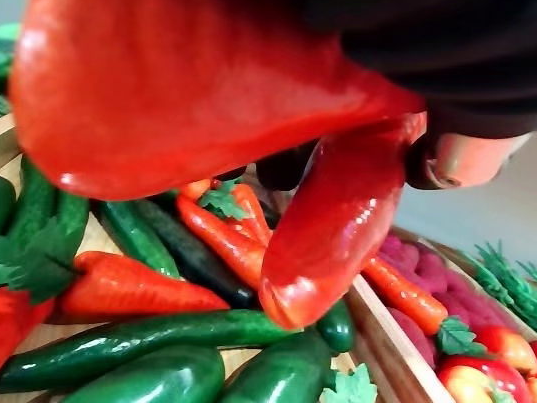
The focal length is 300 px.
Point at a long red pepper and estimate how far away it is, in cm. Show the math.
Location: (333, 213)
Opposite edges: (293, 198), (377, 244)
Size in the image = sqrt((377 - 293)^2 + (244 - 198)^2) = 96 px
Physical size ≈ 2.9 cm
Distance = focal length * physical size / size in the image = 300 * 2.9 / 96 = 9.1 cm
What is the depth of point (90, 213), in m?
0.254
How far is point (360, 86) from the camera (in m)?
0.067
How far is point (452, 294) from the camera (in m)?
0.403
